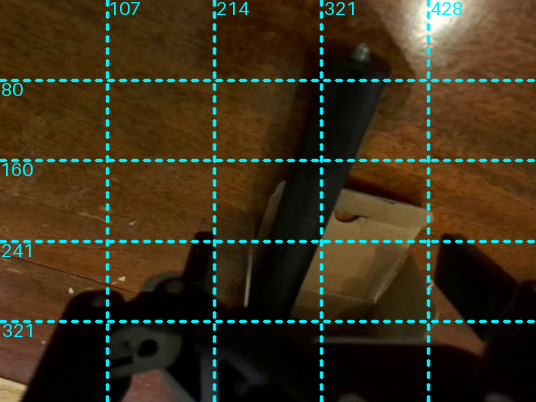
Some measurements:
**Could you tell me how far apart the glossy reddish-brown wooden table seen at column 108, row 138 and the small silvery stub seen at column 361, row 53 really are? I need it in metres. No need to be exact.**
0.13 m

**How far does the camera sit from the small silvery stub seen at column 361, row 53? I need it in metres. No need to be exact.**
0.17 m

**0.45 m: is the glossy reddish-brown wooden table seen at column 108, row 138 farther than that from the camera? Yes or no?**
no

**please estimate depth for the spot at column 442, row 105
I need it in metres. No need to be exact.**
0.19 m

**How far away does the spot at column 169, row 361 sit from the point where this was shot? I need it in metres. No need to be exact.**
0.11 m

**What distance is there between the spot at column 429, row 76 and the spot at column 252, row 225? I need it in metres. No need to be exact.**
0.12 m

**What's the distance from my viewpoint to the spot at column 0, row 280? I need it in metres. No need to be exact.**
0.27 m

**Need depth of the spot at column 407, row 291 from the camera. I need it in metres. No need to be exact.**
0.24 m

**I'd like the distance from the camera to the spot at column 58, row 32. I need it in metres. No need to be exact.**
0.17 m

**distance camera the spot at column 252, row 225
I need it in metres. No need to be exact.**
0.24 m

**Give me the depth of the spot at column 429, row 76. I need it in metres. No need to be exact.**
0.18 m

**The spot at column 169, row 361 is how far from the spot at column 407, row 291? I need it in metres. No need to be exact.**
0.17 m

